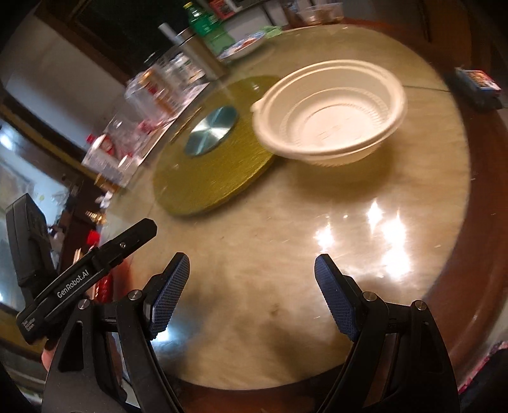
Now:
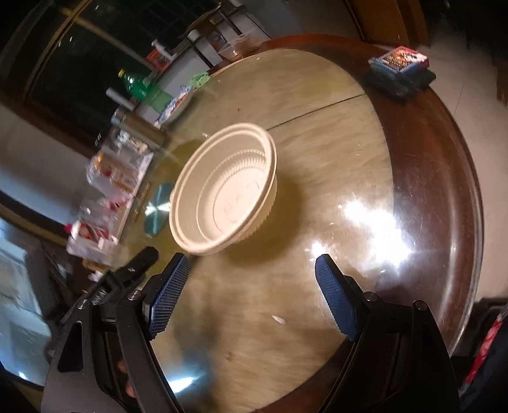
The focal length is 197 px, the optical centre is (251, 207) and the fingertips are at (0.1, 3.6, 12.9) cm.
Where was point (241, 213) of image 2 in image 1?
[333, 142]
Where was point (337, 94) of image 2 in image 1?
[425, 81]
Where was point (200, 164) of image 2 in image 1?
[302, 81]
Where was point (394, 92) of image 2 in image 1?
[473, 99]
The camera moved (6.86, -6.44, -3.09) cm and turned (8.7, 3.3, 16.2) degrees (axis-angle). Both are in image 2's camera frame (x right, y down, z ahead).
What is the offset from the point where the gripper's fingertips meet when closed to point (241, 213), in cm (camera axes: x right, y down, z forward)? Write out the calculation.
In image 1: (333, 142)
Lens distortion: too large to triangulate
Estimated depth ≈ 21.5 cm
Right of the camera = (x - centre x) * depth / focal length = (241 - 251) * 21.5 / 197 = -1.1 cm
Down from the camera = (y - centre y) * depth / focal length = (213 - 207) * 21.5 / 197 = 0.7 cm
From the fingertips = (right, down, depth) - fingertips = (-1.1, 0.7, 21.5) - (0.1, 3.6, 12.9) = (-1.2, -2.9, 8.6) cm
If I closed now, would that point be between the fingertips? no
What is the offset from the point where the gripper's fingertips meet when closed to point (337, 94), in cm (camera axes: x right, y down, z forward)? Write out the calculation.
In image 1: (425, 81)
Lens distortion: too large to triangulate
Estimated depth ≈ 23.8 cm
Right of the camera ≈ 12.9 cm
Down from the camera ≈ -17.0 cm
From the fingertips = (right, down, depth) - fingertips = (12.9, -17.0, 23.8) - (0.1, 3.6, 12.9) = (12.8, -20.6, 10.9) cm
If I closed now, would that point be between the fingertips? no
